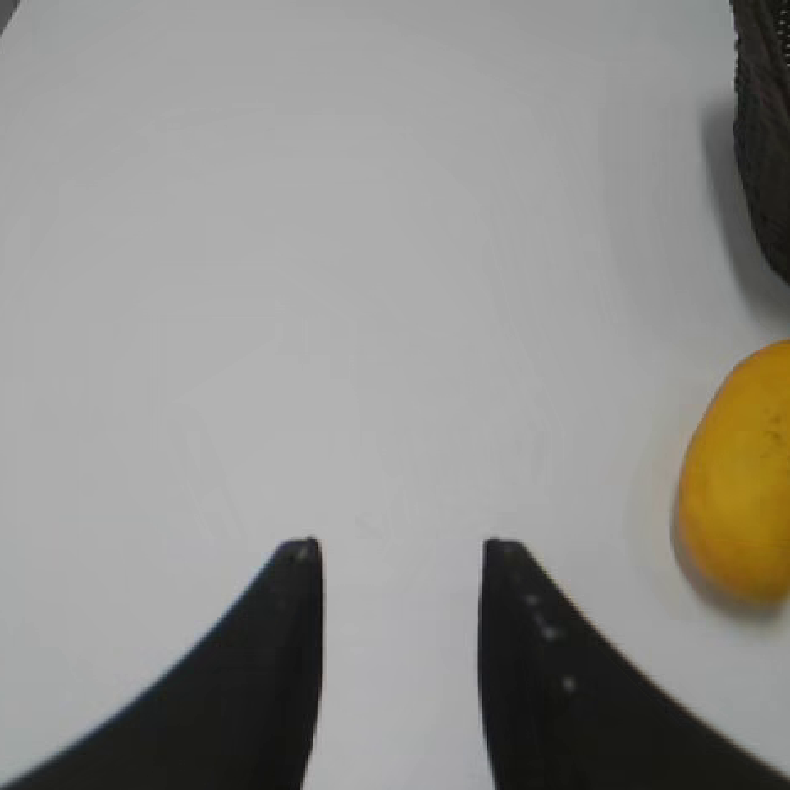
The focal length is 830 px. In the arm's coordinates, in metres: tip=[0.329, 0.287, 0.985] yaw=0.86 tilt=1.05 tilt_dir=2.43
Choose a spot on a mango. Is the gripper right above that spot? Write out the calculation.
Mango: at (770, 467)
Spot straight below the gripper: below the image
Gap right in the image ≈ 0.145 m
Gap up in the image ≈ 0.130 m
Image right, in the arm's axes = (cos(yaw), sin(yaw)) = (cos(0.86), sin(0.86)) = (0.652, 0.758)
Image up, in the arm's axes = (-sin(yaw), cos(yaw)) = (-0.758, 0.652)
Move = gap right · image right + gap up · image up = 0.145 · (0.652, 0.758) + 0.130 · (-0.758, 0.652) = (-0.004, 0.195) m
Goal = tip + move = (0.329, 0.287) + (-0.004, 0.195) = (0.325, 0.482) m
Length of the move = √((-0.004)² + 0.195²) = 0.195 m
Lined up (within 0.02 m)? 0.195 ≥ 0.02, so no
